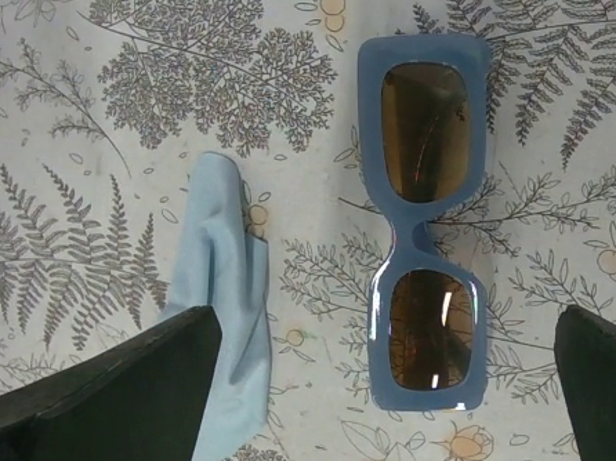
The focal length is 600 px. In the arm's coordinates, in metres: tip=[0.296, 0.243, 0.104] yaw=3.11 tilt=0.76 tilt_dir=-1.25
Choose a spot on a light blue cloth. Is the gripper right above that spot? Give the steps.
Light blue cloth: at (220, 265)
Spot straight below the gripper: (452, 259)
Error right in the picture: about -0.106 m
Error up in the picture: about -0.010 m
Picture right, in the arm's axes = (cos(yaw), sin(yaw)) = (cos(3.11), sin(3.11)) = (-1.000, 0.032)
Picture up, in the arm's axes = (-sin(yaw), cos(yaw)) = (-0.032, -1.000)
Move = error right * picture right + error up * picture up = -0.106 * (-1.000, 0.032) + (-0.010) * (-0.032, -1.000) = (0.106, 0.007) m
Target = tip + move = (0.296, 0.243) + (0.106, 0.007) = (0.402, 0.250) m
Distance to move = sqrt(0.106^2 + 0.007^2) = 0.106 m
Lined up (within 0.02 m)? 0.106 >= 0.02, so no
